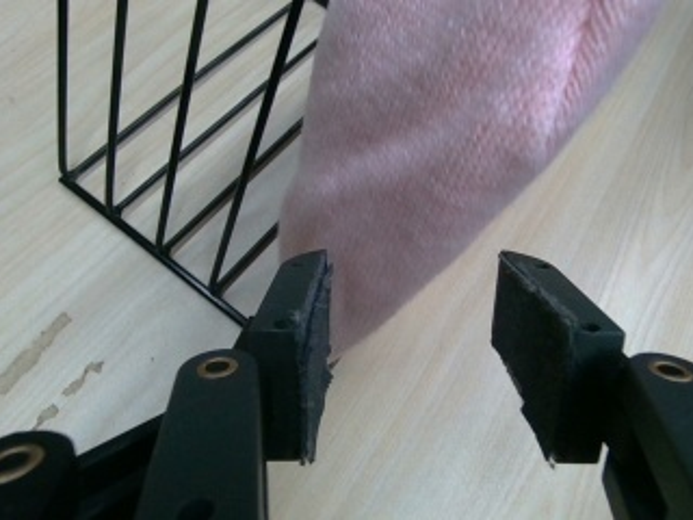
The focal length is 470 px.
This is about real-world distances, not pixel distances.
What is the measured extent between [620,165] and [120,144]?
288mm

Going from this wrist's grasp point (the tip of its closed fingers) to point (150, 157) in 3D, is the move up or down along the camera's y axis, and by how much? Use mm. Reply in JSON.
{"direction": "up", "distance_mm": 60}

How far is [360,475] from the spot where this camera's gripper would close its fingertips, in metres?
0.123

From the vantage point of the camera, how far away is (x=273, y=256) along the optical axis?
0.235 meters

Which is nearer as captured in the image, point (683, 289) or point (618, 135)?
point (683, 289)

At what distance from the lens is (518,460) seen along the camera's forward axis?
20.7 centimetres

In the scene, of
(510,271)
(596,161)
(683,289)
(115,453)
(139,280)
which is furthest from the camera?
(596,161)

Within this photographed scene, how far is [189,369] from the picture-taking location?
0.070 m

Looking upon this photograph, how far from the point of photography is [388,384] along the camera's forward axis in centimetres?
21.6

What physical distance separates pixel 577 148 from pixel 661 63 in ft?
0.376

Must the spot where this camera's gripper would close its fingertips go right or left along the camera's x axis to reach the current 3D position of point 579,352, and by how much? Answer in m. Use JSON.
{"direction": "right", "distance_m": 0.020}

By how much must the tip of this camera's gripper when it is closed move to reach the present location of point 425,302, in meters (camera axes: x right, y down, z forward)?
(0.023, 0.015, 0.122)

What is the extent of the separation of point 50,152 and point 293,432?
0.766 ft

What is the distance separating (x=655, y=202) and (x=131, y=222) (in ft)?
0.963

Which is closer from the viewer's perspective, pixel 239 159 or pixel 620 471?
pixel 620 471

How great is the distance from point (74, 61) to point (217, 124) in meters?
0.090

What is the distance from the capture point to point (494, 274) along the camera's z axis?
0.242m

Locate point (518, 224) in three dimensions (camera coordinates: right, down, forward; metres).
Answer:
(0.096, -0.020, 0.256)

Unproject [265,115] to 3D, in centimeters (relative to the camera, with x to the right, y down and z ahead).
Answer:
(-2.6, -4.7, 15.5)

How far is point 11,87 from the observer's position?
0.257 metres

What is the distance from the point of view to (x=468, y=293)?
237 millimetres

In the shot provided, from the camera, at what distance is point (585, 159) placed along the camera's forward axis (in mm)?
278

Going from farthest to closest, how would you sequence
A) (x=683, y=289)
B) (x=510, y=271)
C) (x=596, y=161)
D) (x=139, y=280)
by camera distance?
(x=596, y=161), (x=683, y=289), (x=139, y=280), (x=510, y=271)

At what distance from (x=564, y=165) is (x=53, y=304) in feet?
0.917

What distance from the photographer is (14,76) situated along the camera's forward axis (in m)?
0.259

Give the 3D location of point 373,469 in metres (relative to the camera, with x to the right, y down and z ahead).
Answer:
(0.012, 0.090, 0.201)

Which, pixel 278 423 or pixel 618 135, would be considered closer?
pixel 278 423
